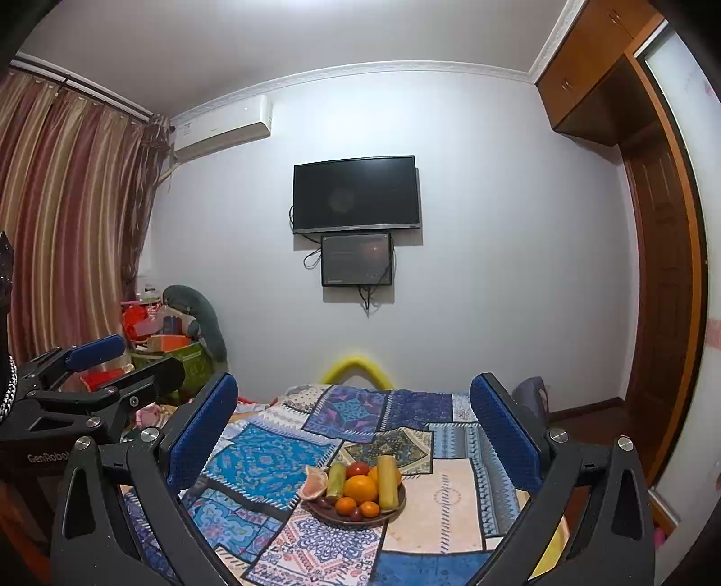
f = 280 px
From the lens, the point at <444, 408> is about 0.74 m away.
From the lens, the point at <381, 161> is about 1.45 m away.
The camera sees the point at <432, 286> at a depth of 1.52 m.
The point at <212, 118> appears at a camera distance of 1.56 m.
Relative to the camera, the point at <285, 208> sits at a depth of 1.63 m.
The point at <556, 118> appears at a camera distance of 1.19 m.
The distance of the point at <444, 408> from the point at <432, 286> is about 0.88 m.
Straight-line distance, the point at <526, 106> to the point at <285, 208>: 1.84 m.
